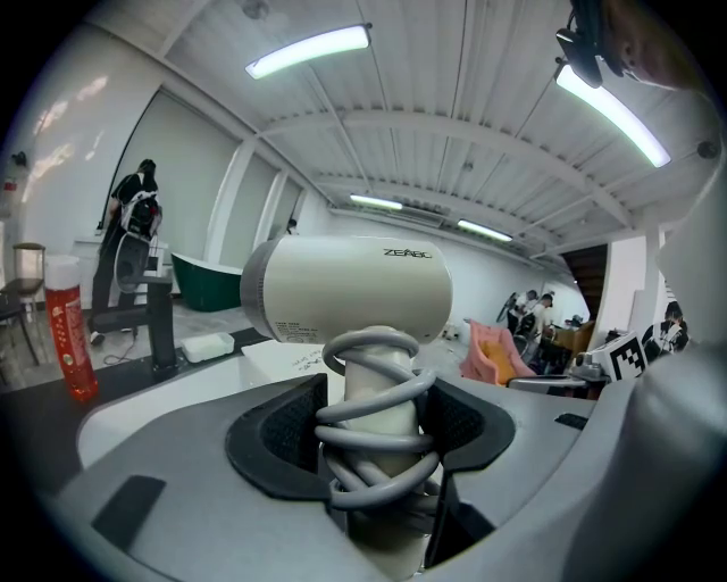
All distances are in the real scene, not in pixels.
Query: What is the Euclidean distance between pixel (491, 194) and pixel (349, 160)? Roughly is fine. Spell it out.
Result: two hundred sixty-one centimetres
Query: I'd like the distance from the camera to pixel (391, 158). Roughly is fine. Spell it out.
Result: two hundred thirty-nine centimetres
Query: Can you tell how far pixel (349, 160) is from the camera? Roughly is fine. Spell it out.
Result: two hundred seventy-three centimetres
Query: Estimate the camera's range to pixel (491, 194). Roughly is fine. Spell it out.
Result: two hundred forty centimetres
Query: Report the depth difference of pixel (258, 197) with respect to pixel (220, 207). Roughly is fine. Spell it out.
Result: seventy centimetres
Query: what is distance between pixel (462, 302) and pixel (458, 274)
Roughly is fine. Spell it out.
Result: seventy-eight centimetres
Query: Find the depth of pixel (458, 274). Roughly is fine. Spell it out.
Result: four hundred thirty-two centimetres
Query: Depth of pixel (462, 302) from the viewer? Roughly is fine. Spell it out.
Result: four hundred thirty-two centimetres
